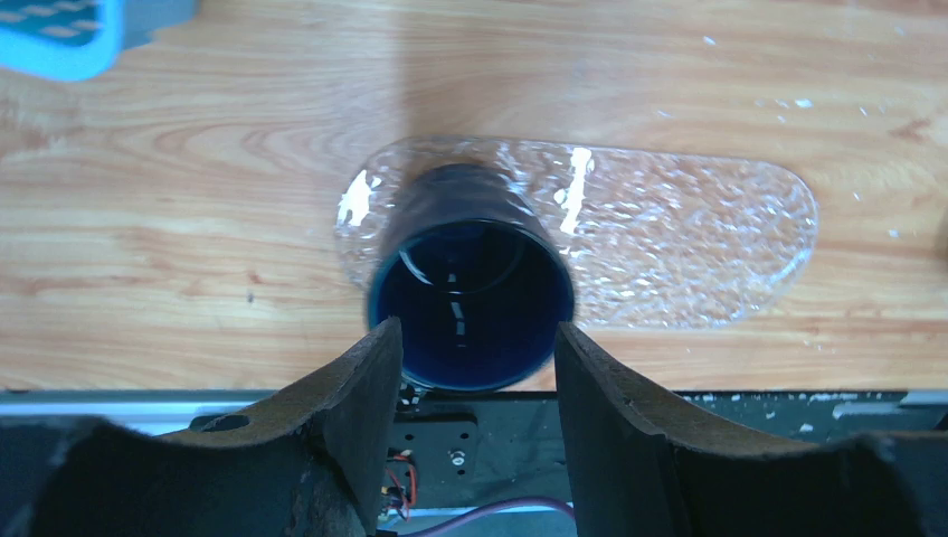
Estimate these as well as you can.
Q1. Would the gripper still be short of the blue basket seen at (64, 36) after advancing 10 cm in the direction it points?
(A) No
(B) Yes
A1. (A) No

Q2. Side of the blue basket seen at (64, 36) with respect to the end effector: left or right?
(A) right
(B) left
A2. (B) left

